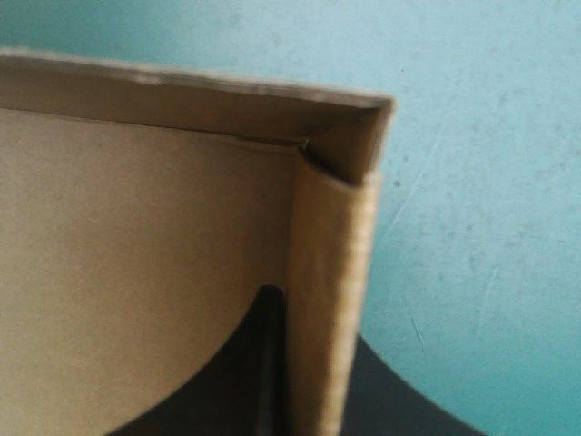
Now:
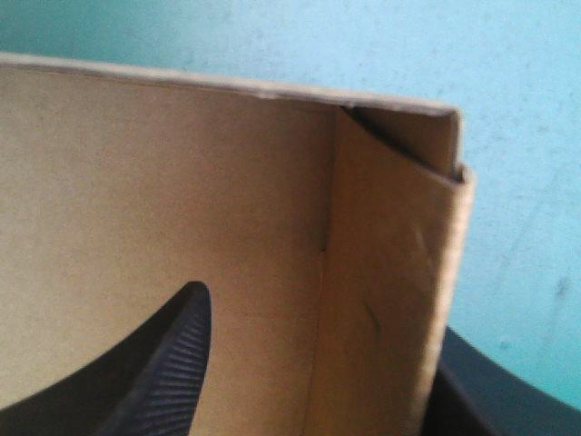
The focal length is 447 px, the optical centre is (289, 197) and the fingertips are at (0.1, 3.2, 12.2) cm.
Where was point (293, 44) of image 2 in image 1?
[319, 51]
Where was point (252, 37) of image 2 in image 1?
[268, 45]
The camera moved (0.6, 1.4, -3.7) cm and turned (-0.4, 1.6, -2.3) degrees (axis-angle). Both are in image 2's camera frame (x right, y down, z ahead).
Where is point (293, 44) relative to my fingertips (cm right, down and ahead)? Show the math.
In image 1: (319, 51)
Lens distortion: small
Corrected for the turn = (319, 51) rotated by (0.4, -1.6, 2.3) degrees = (312, 49)
Parallax in x = 312 - 293 = 19 px
Pixels from centre = 312 - 289 = 23 px
Depth = (focal length · move right - pixels from centre · move ahead) / parallax = (447 · 0.6 - 23 · (-3.7)) / 19 = (268.2 - (-85.1)) / 19 = 353.3 / 19 = 18.6 cm
Right of the camera = (x - centre x) · depth / focal length = (293 - 289) · 18.6 / 447 = 0.2 cm
Down from the camera = (y - centre y) · depth / focal length = (44 - 197) · 18.6 / 447 = -6.4 cm
From the fingertips = (right, down, depth) - fingertips = (0.2, -6.4, 18.6) - (0.1, 3.2, 12.2) = (0.1, -9.6, 6.4) cm
Would closing now pinch that exact spot? no
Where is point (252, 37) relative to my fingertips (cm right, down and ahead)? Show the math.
In image 1: (268, 45)
Lens distortion: small, but the parallax is too slight for a reliable depth
Depth by eye ≈ 18.8 cm
Right of the camera = (x - centre x) · depth / focal length = (252 - 289) · 18.8 / 447 = -1.6 cm
Down from the camera = (y - centre y) · depth / focal length = (37 - 197) · 18.8 / 447 = -6.7 cm
From the fingertips = (right, down, depth) - fingertips = (-1.6, -6.7, 18.8) - (0.1, 3.2, 12.2) = (-1.7, -9.9, 6.6) cm
Would closing now pinch that exact spot? no
